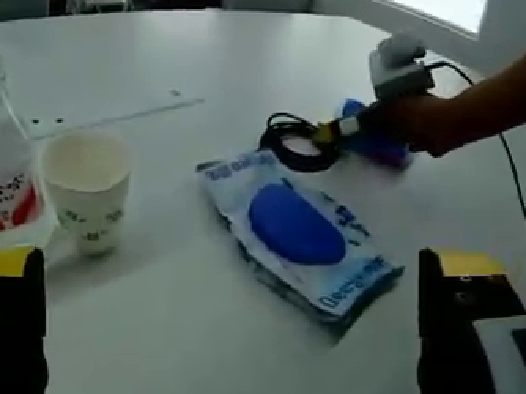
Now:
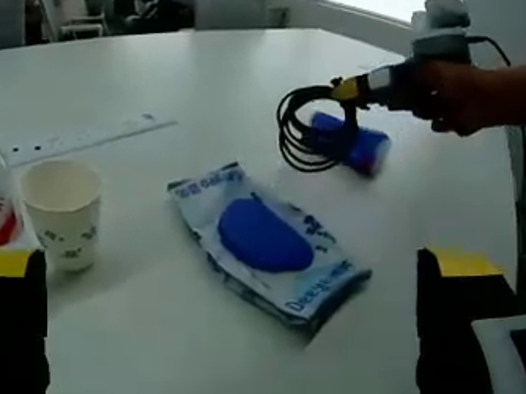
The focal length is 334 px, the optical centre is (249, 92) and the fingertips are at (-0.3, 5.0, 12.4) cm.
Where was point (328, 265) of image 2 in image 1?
[361, 260]
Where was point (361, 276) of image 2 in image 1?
[393, 273]
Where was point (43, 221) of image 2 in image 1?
[64, 200]
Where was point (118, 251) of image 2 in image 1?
[145, 233]
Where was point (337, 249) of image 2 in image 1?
[370, 244]
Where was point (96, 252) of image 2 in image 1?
[121, 234]
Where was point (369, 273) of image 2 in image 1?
[401, 270]
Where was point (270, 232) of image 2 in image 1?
[302, 221]
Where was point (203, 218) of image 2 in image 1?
[234, 202]
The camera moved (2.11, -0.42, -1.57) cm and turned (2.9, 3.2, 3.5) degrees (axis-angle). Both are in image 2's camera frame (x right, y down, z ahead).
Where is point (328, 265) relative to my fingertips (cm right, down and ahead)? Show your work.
Match in image 1: (361, 260)
Lens distortion: too large to triangulate
Depth ≈ 27.6 cm
Right of the camera ≈ 7.4 cm
Down from the camera ≈ 16.1 cm
From the fingertips = (right, down, depth) − fingertips = (7.4, 16.1, 27.6) − (-0.3, 5.0, 12.4) = (7.7, 11.1, 15.2) cm
Is that point where the fingertips would close? no
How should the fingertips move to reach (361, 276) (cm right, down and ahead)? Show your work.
Match in image 1: (393, 273)
Lens distortion: too large to triangulate
Depth ≈ 26.3 cm
Right of the camera ≈ 10.3 cm
Down from the camera ≈ 17.0 cm
From the fingertips = (right, down, depth) − fingertips = (10.3, 17.0, 26.3) − (-0.3, 5.0, 12.4) = (10.6, 12.0, 13.9) cm
Is that point where the fingertips would close? no
